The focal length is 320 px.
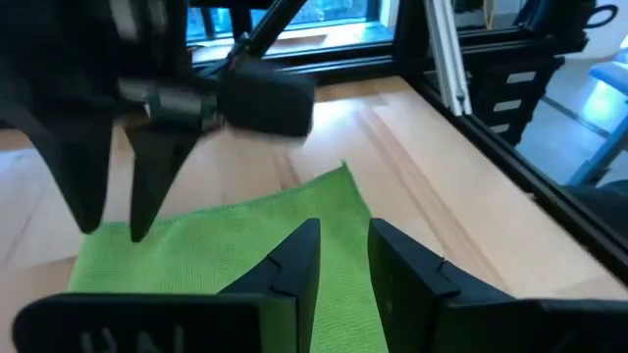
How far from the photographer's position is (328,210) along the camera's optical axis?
0.793 feet

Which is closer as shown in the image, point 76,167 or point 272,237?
point 76,167

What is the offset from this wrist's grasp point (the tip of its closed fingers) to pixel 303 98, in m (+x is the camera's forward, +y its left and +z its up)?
(0.027, 0.016, 0.054)

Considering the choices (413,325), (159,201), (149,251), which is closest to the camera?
(413,325)

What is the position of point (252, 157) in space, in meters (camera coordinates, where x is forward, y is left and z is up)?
(0.298, 0.060, 0.021)

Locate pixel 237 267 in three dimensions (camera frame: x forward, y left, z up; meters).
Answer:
(0.207, 0.051, -0.057)

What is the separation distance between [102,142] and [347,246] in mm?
157

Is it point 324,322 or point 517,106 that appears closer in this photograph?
point 324,322

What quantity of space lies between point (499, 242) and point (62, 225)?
32.2cm

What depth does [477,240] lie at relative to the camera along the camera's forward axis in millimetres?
223

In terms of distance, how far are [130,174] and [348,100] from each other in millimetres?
244

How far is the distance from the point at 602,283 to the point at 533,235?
4.5 cm

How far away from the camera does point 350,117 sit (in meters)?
0.350

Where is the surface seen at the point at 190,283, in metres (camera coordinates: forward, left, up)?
(0.198, 0.079, -0.066)

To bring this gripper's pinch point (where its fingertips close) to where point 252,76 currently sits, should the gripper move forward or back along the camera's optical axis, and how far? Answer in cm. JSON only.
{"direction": "forward", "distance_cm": 2.5}

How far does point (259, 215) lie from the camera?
24.0 centimetres

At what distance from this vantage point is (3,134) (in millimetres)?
330

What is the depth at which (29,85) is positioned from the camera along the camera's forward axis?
131 mm

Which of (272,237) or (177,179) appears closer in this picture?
(272,237)

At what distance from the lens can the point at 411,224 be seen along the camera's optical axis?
23.5 cm

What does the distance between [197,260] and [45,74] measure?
13.1cm

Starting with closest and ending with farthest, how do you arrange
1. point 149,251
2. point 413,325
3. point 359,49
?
point 413,325
point 149,251
point 359,49

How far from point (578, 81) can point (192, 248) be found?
6.915 ft

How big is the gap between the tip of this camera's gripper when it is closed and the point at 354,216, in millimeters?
130

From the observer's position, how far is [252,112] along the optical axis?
13.6 centimetres

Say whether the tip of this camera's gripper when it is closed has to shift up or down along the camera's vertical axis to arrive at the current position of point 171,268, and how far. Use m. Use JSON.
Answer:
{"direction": "down", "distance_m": 0.039}

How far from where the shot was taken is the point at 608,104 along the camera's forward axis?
4.779ft
